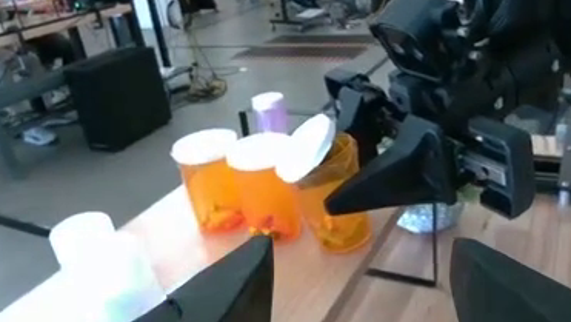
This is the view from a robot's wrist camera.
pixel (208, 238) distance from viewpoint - 1.2 ft
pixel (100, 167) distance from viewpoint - 10.7 ft
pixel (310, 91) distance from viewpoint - 12.6 ft
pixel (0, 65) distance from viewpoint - 11.8 ft
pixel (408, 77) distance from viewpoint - 1.1 ft
